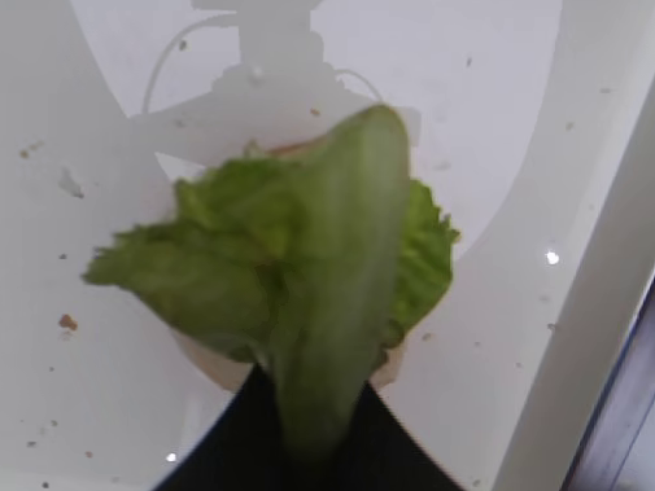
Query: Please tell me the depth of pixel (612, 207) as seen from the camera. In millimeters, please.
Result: 208 mm, roughly.
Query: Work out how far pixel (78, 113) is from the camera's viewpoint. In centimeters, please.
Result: 18.2 cm.
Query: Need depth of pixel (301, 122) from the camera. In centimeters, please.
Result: I'd say 18.9 cm.
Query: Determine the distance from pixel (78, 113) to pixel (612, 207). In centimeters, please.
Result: Looks like 16.8 cm.
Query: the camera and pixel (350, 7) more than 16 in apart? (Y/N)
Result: N
